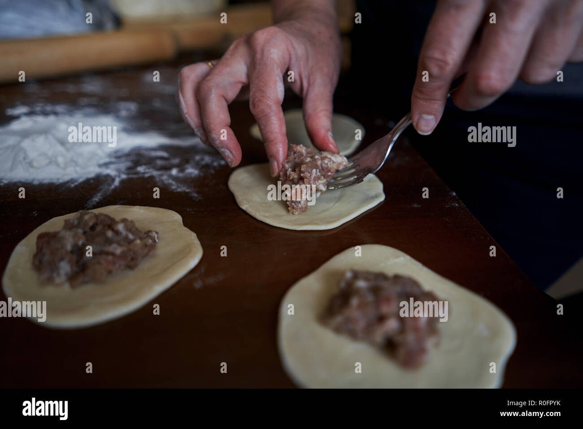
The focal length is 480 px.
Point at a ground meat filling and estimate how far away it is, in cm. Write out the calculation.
Location: (102, 242)
Edge pixels: (32, 261), (157, 235)
Span in the image = sqrt((157 - 32)**2 + (261 - 235)**2) = 128 px
Physical span ~ 5.5 cm
Distance from the camera = focal length * physical span / span in the image = 480 * 5.5 / 128 = 20.6 cm
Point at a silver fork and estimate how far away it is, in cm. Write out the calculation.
Location: (375, 153)
Edge pixels: (328, 188), (464, 75)
Span in the image = sqrt((464 - 328)**2 + (188 - 75)**2) = 177 px
Physical span ~ 9.4 cm
Distance from the camera = focal length * physical span / span in the image = 480 * 9.4 / 177 = 25.5 cm
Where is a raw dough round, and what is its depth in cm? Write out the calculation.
Location: (379, 370)
Edge pixels: (279, 323), (515, 342)
Span in the image = sqrt((515 - 279)**2 + (342 - 323)**2) = 237 px
Physical span ~ 9.0 cm
Distance from the camera = focal length * physical span / span in the image = 480 * 9.0 / 237 = 18.2 cm
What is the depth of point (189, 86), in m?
0.269
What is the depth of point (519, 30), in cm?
17.6
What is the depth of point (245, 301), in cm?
20.4
